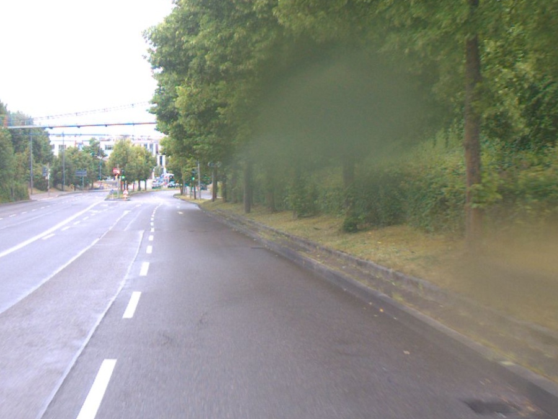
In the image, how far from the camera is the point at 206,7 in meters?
22.9

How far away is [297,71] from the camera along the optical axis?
24394 mm

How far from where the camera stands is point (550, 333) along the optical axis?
871 centimetres

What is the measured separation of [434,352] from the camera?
9.71m

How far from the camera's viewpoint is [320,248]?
2211 cm

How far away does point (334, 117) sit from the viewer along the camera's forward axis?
21.7 metres

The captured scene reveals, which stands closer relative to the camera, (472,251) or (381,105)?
(472,251)

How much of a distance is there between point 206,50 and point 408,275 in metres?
11.1

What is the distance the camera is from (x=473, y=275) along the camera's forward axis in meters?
12.9

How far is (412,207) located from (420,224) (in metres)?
0.40

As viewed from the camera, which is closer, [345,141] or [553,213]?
[553,213]

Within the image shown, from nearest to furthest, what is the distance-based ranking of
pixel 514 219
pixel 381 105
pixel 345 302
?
1. pixel 345 302
2. pixel 514 219
3. pixel 381 105

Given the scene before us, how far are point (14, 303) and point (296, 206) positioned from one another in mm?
21461

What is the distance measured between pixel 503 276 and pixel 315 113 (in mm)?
9494

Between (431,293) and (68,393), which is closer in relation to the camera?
(68,393)

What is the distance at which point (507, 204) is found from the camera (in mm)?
15320

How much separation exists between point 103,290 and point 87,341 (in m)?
4.89

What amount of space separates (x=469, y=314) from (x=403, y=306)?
1.29 m

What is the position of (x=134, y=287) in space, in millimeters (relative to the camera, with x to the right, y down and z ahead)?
(-2268, 1159, 15641)

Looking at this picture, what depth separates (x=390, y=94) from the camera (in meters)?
24.6

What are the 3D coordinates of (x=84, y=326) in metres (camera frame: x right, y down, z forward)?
(-2.19, 1.25, 11.19)

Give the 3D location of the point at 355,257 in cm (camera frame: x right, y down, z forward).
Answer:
(137, 83, 1813)

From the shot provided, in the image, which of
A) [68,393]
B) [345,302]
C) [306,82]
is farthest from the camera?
[306,82]
